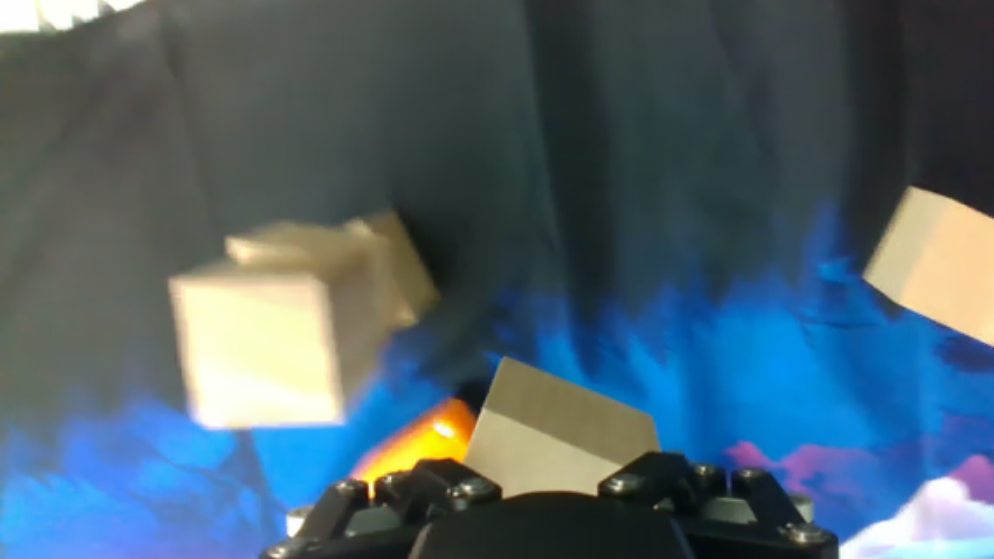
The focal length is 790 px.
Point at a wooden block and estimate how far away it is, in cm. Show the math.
Position in the image: (378, 227)
Endpoints: (370, 217), (420, 315)
Size in the image = sqrt((420 - 370)^2 + (315 - 217)^2) = 110 px
Physical size: about 6.4 cm
Distance from the camera = focal length * physical size / size in the image = 790 * 6.4 / 110 = 46.0 cm
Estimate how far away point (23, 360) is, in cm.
52.5
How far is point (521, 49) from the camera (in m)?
0.465
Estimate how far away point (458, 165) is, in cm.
48.0
